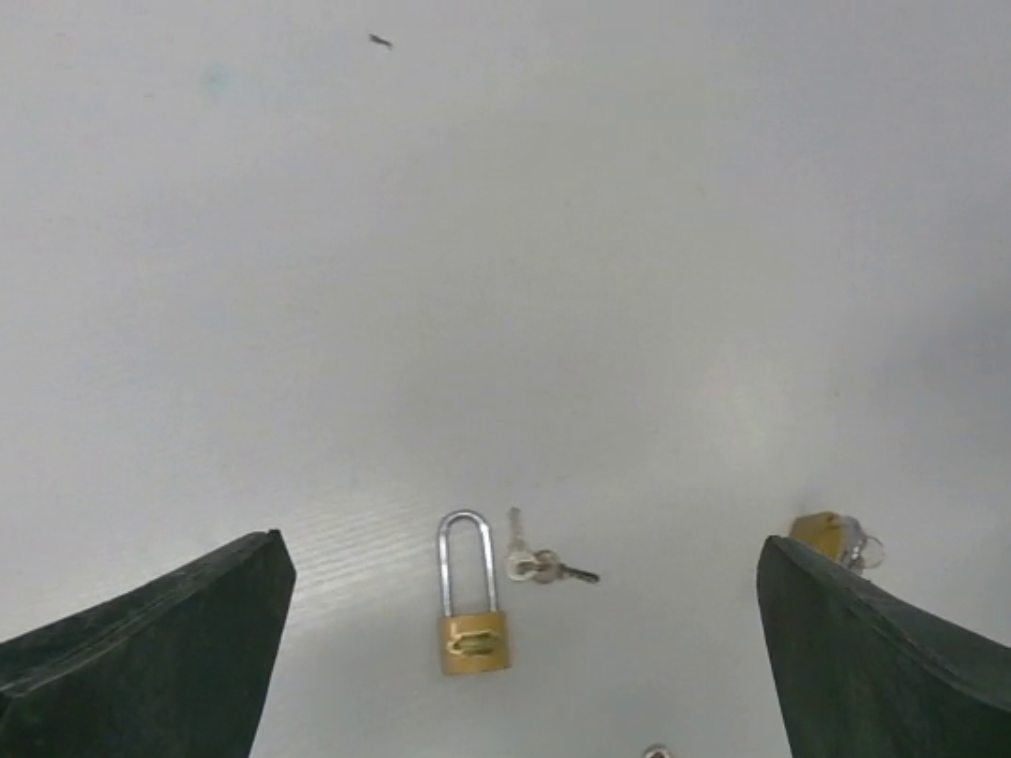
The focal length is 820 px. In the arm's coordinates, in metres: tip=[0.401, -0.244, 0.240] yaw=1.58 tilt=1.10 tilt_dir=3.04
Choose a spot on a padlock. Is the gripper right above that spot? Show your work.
Padlock: pixel (472, 631)
Where the gripper would land: (442, 590)
Gap right in the picture ≈ 0.014 m
Gap up in the picture ≈ -0.018 m
Picture right, in the arm's axes = (cos(yaw), sin(yaw)) = (cos(1.58), sin(1.58)) = (-0.009, 1.000)
Picture up, in the arm's axes = (-sin(yaw), cos(yaw)) = (-1.000, -0.009)
Move = gap right × picture right + gap up × picture up = 0.014 × (-0.009, 1.000) + (-0.018) × (-1.000, -0.009) = (0.018, 0.014) m
New position = tip + move = (0.401, -0.244) + (0.018, 0.014) = (0.419, -0.230) m
Length of the move = √(0.018² + 0.014²) = 0.023 m
Lined up (within 0.02 m)? 0.023 ≥ 0.02, so no
